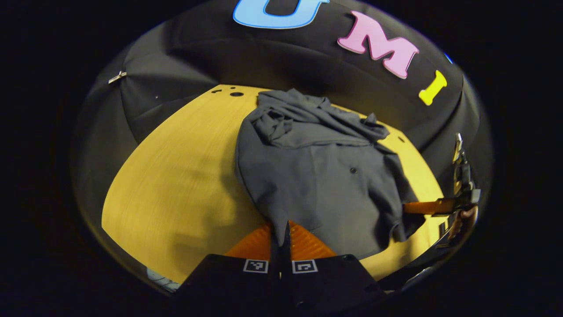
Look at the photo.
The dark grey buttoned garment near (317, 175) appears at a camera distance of 24 centimetres.
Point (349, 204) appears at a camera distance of 21 centimetres.
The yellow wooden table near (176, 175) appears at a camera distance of 19 centimetres.
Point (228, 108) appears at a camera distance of 38 centimetres.
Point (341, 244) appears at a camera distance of 16 centimetres.
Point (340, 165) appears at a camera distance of 28 centimetres.
